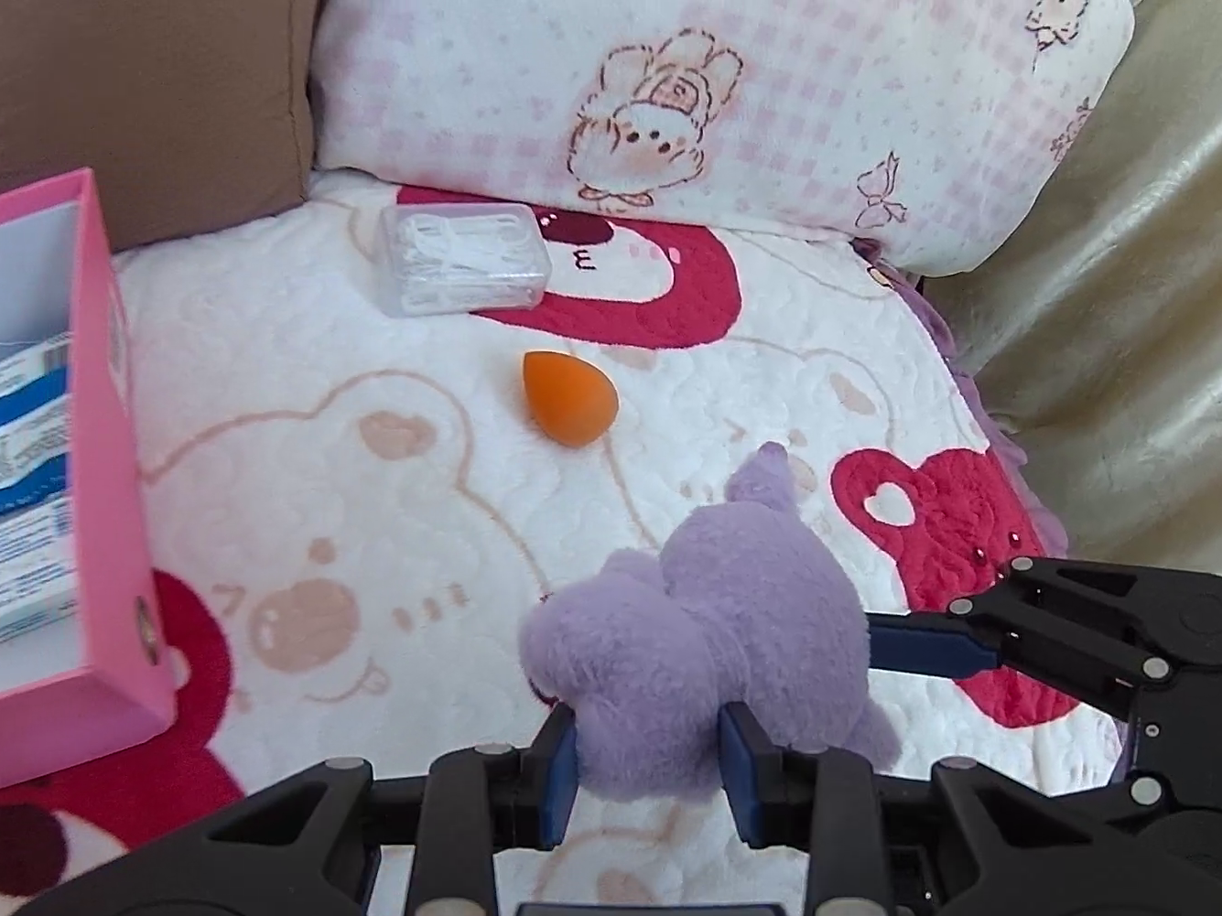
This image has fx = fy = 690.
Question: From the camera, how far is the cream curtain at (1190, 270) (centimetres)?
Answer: The depth is 53.4 centimetres.

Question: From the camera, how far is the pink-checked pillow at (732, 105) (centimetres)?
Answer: The depth is 36.7 centimetres.

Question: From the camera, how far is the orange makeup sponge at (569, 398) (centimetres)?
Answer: The depth is 31.6 centimetres.

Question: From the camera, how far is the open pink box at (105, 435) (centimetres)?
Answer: The depth is 18.2 centimetres.

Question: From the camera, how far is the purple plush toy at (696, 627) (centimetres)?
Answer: The depth is 16.1 centimetres.

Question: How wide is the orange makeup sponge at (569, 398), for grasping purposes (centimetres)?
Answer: Approximately 4.5 centimetres.

